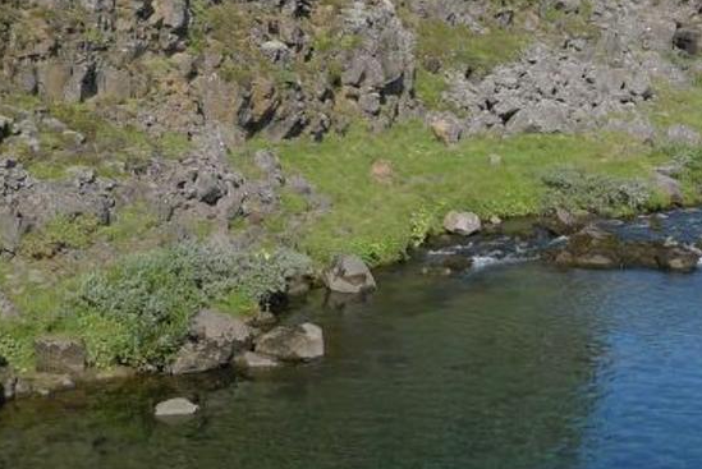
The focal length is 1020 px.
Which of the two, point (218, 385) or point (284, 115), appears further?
point (284, 115)

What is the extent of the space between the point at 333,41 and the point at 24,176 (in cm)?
2750

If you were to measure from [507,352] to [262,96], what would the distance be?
82.9 ft

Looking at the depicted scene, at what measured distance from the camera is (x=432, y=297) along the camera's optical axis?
1859 inches

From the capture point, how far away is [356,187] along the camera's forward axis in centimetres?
5816

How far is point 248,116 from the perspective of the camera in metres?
58.7

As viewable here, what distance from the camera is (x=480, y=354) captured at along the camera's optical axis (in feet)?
131

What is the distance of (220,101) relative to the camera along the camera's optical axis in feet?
189

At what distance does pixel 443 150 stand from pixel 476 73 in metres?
14.0

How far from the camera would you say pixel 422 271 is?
51090mm

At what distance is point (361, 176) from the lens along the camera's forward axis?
196 feet

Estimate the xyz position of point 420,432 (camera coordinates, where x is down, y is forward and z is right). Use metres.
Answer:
(6.35, 33.15, 2.29)

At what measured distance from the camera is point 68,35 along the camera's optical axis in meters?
53.4

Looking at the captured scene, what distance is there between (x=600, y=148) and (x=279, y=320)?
3602 cm

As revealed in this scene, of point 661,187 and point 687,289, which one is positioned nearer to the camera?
point 687,289

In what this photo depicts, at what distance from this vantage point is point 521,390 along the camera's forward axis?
120 feet

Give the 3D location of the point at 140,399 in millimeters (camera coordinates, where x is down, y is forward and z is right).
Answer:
(5559, 36460, -6974)

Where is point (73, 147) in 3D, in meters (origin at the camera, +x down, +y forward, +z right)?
(-4.07, 49.65, -12.56)

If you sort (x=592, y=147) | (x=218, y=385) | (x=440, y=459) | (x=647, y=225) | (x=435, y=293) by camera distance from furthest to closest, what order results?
(x=592, y=147) → (x=647, y=225) → (x=435, y=293) → (x=218, y=385) → (x=440, y=459)

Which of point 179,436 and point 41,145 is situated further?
point 41,145

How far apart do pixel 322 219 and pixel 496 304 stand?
463 inches

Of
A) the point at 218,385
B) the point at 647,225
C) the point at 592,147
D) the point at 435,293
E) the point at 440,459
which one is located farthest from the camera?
the point at 592,147

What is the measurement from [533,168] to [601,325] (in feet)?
79.1
